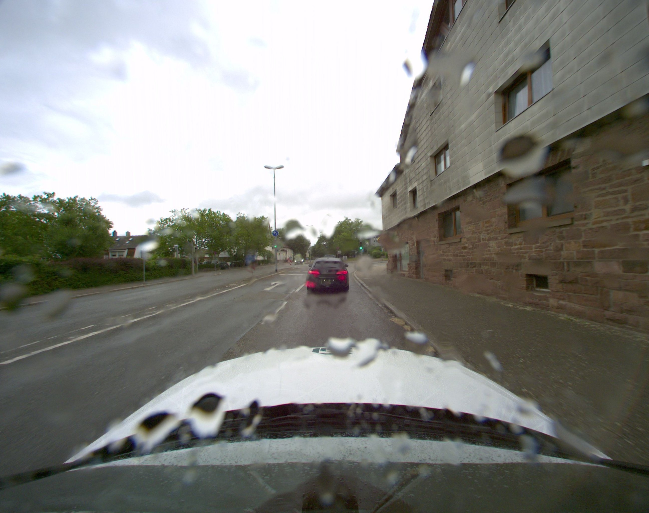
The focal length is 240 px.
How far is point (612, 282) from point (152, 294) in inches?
567

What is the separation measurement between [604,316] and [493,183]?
424 cm

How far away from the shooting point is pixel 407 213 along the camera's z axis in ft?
44.0

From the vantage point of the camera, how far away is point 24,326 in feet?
19.4

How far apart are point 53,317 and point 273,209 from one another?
58.9 ft

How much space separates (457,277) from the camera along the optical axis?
907 cm

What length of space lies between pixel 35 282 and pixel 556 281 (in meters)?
20.9

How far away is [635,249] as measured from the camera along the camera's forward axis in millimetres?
3964

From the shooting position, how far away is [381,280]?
13.8 metres

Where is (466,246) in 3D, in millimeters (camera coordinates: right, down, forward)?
(4832, -315, 8569)

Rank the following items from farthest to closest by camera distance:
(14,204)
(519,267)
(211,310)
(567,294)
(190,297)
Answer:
(14,204) > (190,297) > (211,310) > (519,267) > (567,294)

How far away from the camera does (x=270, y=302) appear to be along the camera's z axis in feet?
27.3

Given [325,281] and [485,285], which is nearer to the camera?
[485,285]

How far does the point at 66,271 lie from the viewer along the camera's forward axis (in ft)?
45.0

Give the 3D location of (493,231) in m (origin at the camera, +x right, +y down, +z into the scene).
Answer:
(4.91, -0.70, 7.23)

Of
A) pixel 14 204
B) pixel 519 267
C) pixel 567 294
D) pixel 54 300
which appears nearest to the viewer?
pixel 567 294

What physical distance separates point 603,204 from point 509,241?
2.26 meters

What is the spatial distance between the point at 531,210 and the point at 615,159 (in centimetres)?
194

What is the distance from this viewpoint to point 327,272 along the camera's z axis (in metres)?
10.0

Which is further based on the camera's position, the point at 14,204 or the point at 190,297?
the point at 14,204

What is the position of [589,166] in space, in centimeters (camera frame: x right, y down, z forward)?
(495, -166, 461)

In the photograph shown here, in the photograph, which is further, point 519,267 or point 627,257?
point 519,267

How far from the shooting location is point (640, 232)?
390 centimetres
